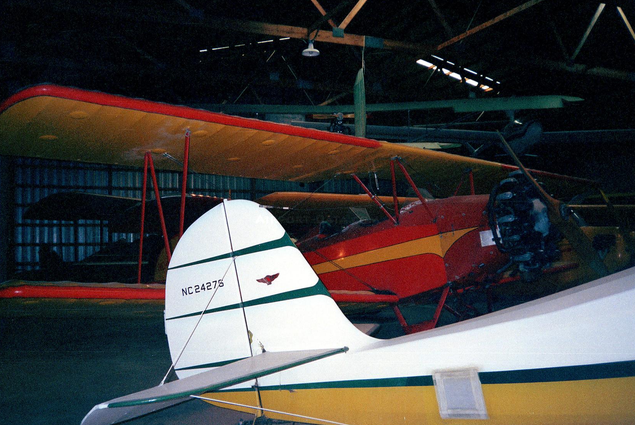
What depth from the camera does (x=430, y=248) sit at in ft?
12.8

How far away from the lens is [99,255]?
12607mm

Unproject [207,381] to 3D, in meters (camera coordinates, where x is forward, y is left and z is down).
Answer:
(1.64, 0.45, 0.69)

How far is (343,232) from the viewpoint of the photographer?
4790 millimetres

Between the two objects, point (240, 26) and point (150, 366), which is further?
point (240, 26)

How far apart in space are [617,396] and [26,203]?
1642cm

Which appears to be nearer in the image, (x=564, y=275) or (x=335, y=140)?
(x=335, y=140)

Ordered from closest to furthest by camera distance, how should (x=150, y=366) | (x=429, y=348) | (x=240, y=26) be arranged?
(x=429, y=348)
(x=150, y=366)
(x=240, y=26)

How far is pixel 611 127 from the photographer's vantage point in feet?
34.0

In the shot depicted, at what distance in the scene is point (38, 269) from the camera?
1110 centimetres

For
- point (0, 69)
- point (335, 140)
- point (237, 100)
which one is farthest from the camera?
point (237, 100)

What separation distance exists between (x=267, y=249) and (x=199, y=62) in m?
9.39

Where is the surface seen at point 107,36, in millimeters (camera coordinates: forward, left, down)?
(8850, 4560, -3834)

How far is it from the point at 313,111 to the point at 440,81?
497 cm

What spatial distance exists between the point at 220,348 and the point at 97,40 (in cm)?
961

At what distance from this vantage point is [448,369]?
1.57 metres

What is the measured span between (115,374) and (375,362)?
3.81 metres

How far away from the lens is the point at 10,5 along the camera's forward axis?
6.95 meters

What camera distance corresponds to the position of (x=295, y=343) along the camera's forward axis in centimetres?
209

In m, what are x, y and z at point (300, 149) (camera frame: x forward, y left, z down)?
(4.14, 0.18, -0.64)

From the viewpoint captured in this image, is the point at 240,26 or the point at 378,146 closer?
the point at 378,146

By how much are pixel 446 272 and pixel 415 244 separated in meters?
0.40

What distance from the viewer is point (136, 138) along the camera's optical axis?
11.5 feet
